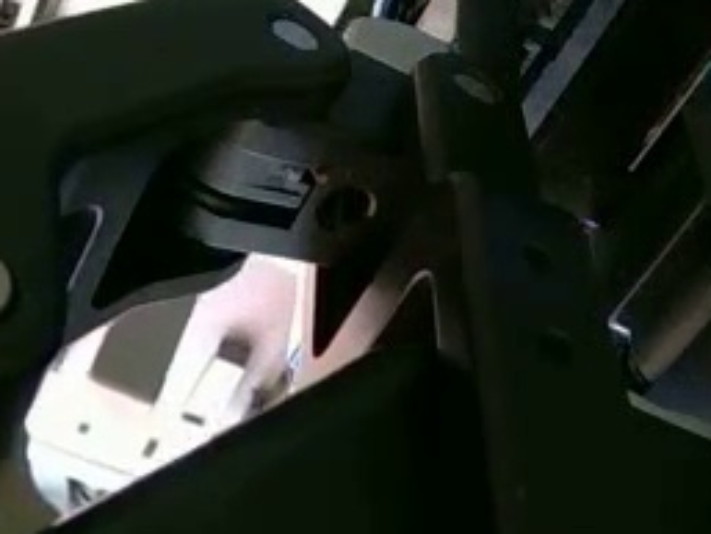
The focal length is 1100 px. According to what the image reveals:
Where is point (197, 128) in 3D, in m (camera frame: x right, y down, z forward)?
(-0.014, -0.012, 0.098)

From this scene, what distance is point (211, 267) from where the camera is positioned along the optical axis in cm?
11.1

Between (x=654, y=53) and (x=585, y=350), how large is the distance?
60mm

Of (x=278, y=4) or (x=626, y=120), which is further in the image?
(x=626, y=120)

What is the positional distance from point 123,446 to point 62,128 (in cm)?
62.2

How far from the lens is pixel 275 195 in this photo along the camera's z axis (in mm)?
109

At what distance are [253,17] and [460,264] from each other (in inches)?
1.46

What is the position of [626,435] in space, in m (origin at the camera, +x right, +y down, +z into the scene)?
(0.019, 0.012, 0.078)

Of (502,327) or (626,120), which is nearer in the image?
(502,327)

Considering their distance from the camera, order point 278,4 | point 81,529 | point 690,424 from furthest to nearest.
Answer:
point 278,4, point 690,424, point 81,529

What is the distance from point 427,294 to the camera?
0.093 meters

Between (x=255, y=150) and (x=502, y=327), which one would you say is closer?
(x=502, y=327)

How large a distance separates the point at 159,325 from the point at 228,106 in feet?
1.308

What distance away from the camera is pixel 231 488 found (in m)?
0.072

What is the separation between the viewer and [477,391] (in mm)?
77

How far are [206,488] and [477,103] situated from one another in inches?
2.09

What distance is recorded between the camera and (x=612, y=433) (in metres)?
0.078

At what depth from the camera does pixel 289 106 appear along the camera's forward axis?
10.4cm

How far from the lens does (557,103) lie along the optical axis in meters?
0.135

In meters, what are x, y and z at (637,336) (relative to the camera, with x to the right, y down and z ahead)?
(0.033, 0.008, 0.128)

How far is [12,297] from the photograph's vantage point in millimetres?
73

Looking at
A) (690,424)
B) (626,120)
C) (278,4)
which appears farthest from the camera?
(626,120)
